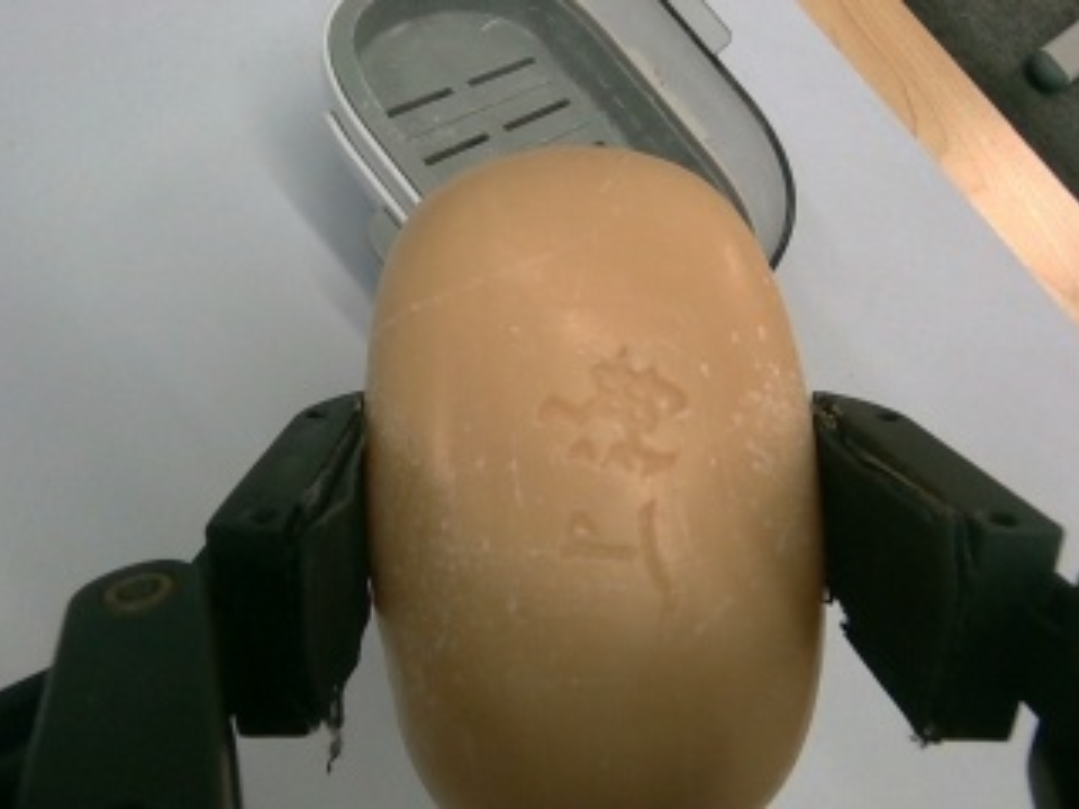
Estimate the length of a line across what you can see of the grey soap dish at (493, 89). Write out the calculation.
Real span ≈ 10.9 cm
Edges: (335, 133), (773, 133)
Span in pixels = 773 − 335 = 438 px
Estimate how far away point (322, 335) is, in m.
0.212
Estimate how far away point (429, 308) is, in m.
0.085
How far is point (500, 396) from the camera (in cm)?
7.9
